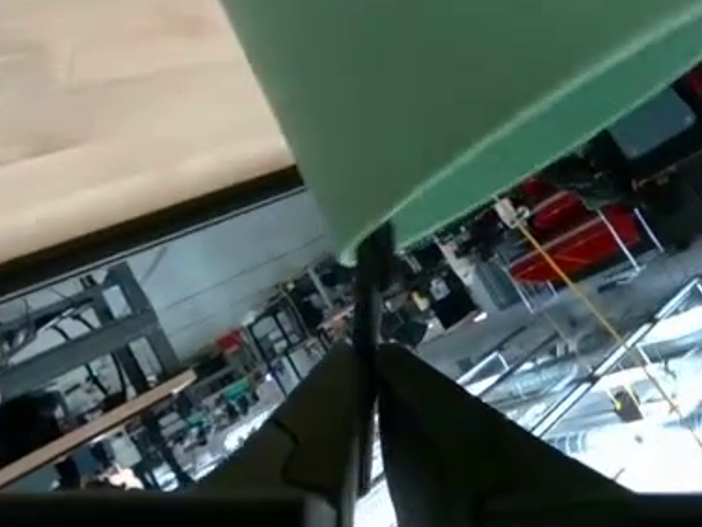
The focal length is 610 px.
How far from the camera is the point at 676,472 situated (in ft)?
13.119

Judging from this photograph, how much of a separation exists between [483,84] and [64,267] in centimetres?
34.9

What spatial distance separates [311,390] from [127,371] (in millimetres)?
2877

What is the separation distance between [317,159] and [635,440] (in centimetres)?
480.2

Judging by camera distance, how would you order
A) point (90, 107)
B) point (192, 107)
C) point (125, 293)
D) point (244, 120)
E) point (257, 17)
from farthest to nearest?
point (125, 293)
point (244, 120)
point (192, 107)
point (90, 107)
point (257, 17)

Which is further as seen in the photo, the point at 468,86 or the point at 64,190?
the point at 64,190

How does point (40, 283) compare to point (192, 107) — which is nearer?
point (192, 107)

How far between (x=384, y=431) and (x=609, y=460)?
4.860 m

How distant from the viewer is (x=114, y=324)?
264.0cm

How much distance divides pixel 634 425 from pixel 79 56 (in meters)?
4.774

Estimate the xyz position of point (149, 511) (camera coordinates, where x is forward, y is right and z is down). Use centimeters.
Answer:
(3.4, -1.2, 1.4)

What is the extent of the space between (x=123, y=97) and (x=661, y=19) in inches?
8.76

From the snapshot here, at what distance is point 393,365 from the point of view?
0.095 metres

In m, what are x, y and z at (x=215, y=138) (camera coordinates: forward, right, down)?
(0.343, -0.078, -0.071)

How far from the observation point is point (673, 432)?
414.5cm

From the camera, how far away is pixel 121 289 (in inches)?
106.62

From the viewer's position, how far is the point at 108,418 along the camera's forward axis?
2.463 metres

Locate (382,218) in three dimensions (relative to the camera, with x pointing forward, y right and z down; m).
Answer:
(0.096, 0.005, -0.007)

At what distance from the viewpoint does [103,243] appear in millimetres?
386

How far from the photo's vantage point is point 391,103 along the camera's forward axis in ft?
0.293

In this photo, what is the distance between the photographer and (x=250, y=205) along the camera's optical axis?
453 millimetres

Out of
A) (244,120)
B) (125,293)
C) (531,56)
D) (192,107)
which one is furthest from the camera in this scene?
(125,293)

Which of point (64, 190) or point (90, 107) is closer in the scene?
point (90, 107)
